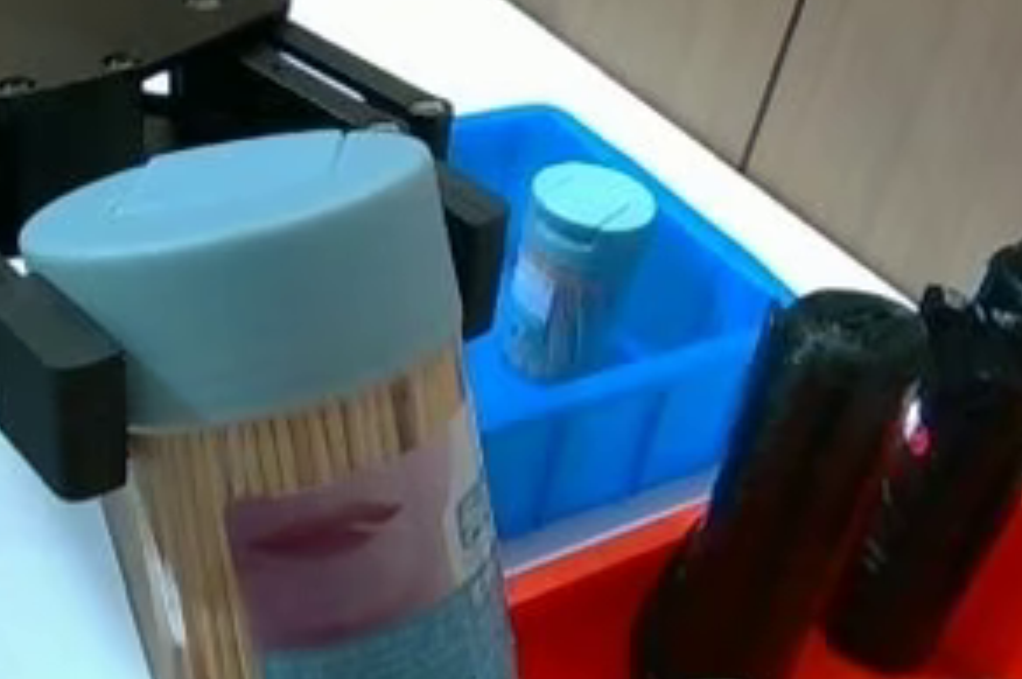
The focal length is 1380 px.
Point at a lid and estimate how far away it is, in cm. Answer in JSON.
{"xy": [264, 274], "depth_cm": 14.2}
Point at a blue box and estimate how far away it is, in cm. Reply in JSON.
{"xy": [575, 446], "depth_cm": 48.1}
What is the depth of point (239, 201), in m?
0.151
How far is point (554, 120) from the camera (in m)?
0.610
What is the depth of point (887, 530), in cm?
45.0
